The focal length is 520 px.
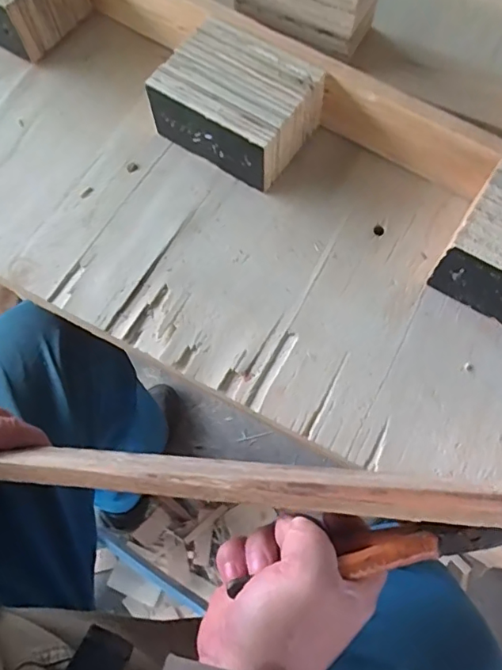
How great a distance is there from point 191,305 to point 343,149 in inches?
8.35

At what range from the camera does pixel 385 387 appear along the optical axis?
0.393m

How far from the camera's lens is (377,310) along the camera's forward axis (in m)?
0.416

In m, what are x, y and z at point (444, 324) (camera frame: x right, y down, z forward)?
(0.153, -0.008, 0.411)

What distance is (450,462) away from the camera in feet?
1.214

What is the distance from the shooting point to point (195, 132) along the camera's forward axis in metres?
0.448

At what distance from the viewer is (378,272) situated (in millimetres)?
432

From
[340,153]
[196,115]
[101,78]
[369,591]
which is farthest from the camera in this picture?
[101,78]

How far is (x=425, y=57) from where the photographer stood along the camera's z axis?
52.5 cm

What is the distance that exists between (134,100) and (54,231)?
0.543 ft

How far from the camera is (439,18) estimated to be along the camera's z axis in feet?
1.755

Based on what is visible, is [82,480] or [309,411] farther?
[309,411]

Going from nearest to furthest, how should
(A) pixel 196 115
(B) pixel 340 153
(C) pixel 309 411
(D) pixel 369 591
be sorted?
(D) pixel 369 591 < (C) pixel 309 411 < (A) pixel 196 115 < (B) pixel 340 153

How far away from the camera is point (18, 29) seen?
524mm

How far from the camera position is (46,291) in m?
0.424

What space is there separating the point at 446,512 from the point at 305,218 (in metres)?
0.263

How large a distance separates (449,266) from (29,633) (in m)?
0.379

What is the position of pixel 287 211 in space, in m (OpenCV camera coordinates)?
(0.032, -0.109, 0.457)

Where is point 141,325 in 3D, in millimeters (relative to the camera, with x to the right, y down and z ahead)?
(-88, -7, 414)

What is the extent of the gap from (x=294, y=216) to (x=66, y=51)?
1.082 ft

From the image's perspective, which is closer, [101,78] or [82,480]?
[82,480]

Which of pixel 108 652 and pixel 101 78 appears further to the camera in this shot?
pixel 101 78

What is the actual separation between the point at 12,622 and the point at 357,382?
281 mm
